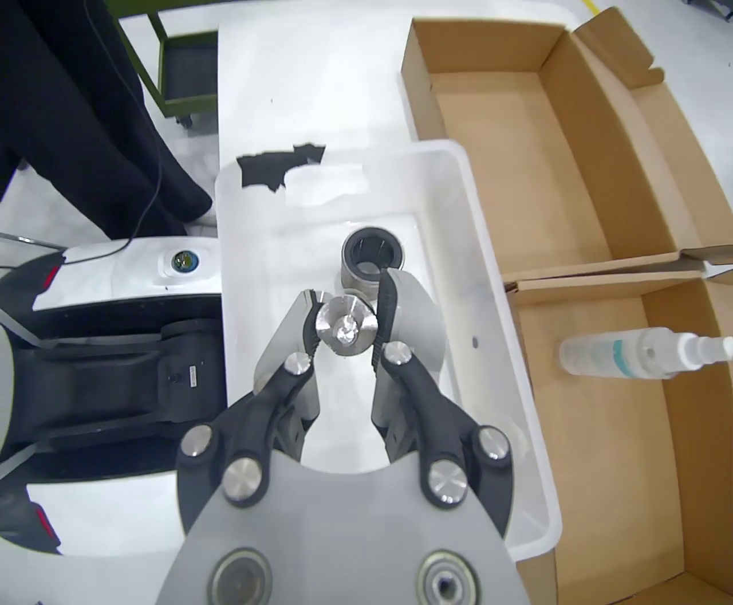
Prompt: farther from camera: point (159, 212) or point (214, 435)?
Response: Looks like point (159, 212).

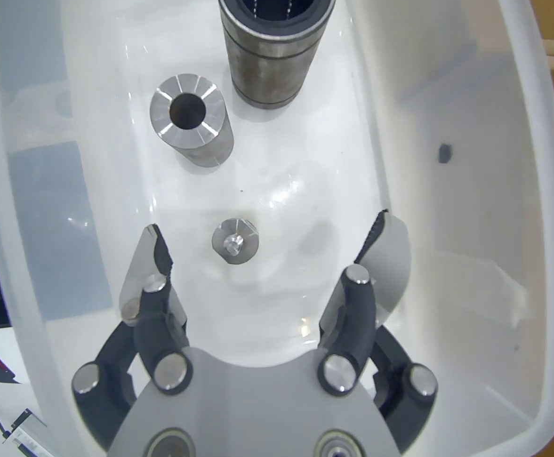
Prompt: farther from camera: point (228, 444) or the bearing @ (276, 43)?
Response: Looks like the bearing @ (276, 43).

